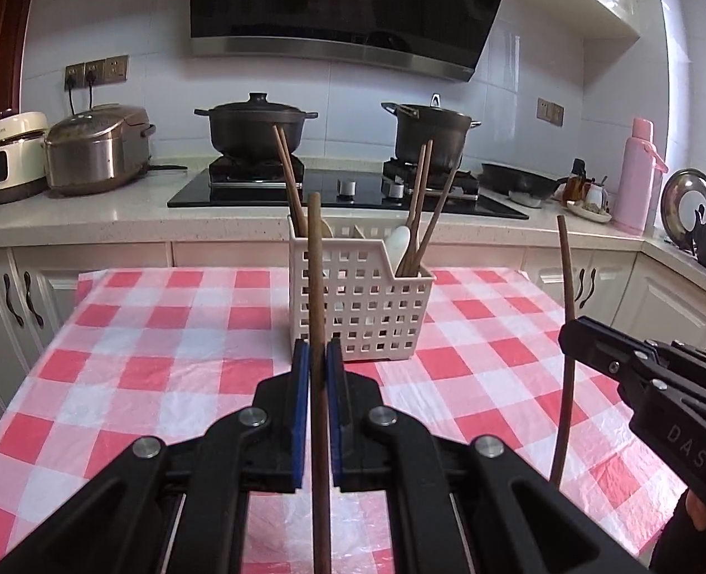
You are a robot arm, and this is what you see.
Which object has the greater depth, the spot at (542, 160) or the spot at (370, 25)?
[1] the spot at (542, 160)
[2] the spot at (370, 25)
1
Depth reading at the spot at (584, 191)?
[1] 1.04 meters
[2] 0.23 meters
[3] 0.11 meters
[4] 0.49 meters
1
Does the spot at (459, 298) appear closer to the camera than the spot at (126, 415) in this picture?
[1] Yes
[2] No
2
farther from camera: the spot at (282, 542) than the spot at (281, 39)?
[1] No
[2] Yes
1
Say how far the spot at (281, 39) is from the spot at (459, 298).
[1] 1.58 meters
[2] 0.44 meters
[3] 0.84 meters
3
Report the point-to-point distance between the spot at (370, 25) and the spot at (542, 160).
[1] 1.73 meters
[2] 0.52 meters
[3] 0.29 meters
[4] 0.95 meters
4
